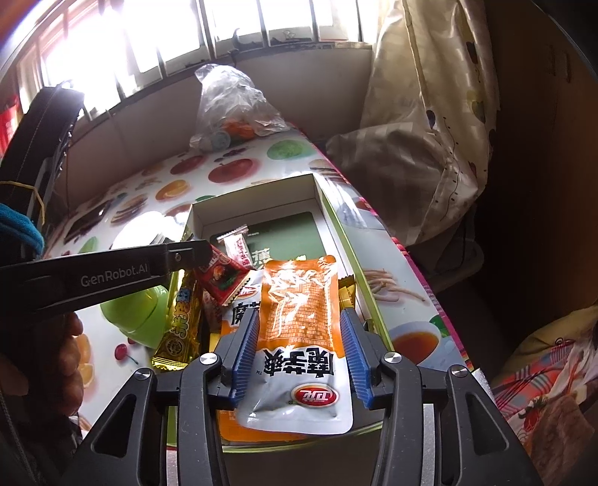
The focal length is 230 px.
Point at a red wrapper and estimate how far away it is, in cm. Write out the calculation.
Location: (225, 276)
Opposite edges: (208, 292), (232, 259)
Apparent span = √((232 − 208)² + (292 − 259)²) = 41 px
Physical span ≈ 3.1 cm
Distance from the camera = focal length × physical span / apparent span = 230 × 3.1 / 41 = 17.4 cm
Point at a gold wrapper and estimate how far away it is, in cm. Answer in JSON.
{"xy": [177, 350], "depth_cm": 12.8}
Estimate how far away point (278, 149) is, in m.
0.40
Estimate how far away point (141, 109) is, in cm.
41.8
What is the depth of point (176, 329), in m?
0.13
